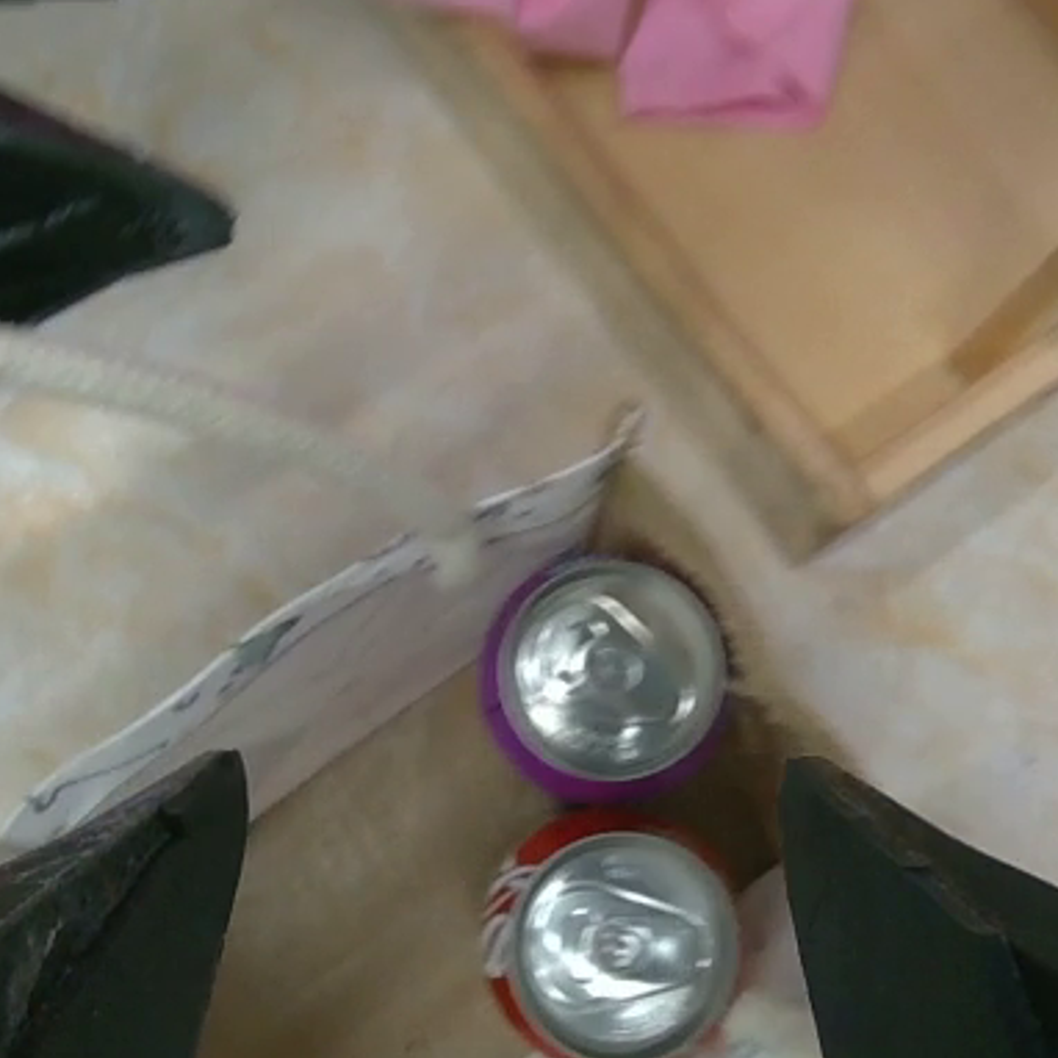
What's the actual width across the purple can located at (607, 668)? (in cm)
6.0 cm
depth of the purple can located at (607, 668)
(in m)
0.267 m
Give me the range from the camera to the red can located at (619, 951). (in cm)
25.5 cm
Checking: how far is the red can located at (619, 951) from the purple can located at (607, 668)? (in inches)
2.6 in
